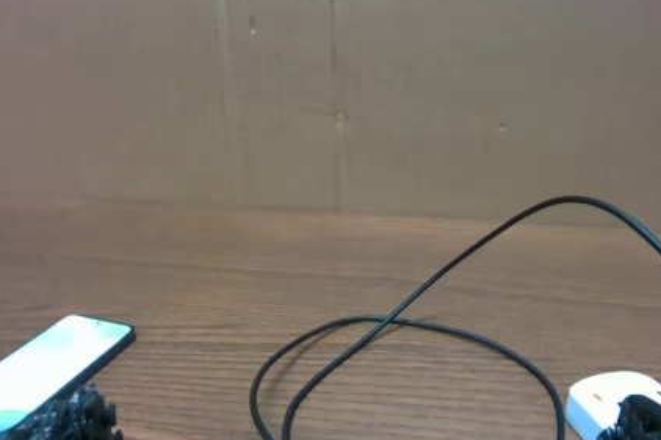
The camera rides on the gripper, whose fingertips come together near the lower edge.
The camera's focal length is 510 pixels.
**Question:** Determine the left-right offset of the phone @ (38, 375) from the fingertips. In metres, please. Leave out the unit. Use signs: + is right.
**Answer:** -0.247

**Question:** How far forward of the tool tip is the phone @ (38, 375), along the tool axis? In metres, please. Leave out the unit.
**Answer:** 0.222

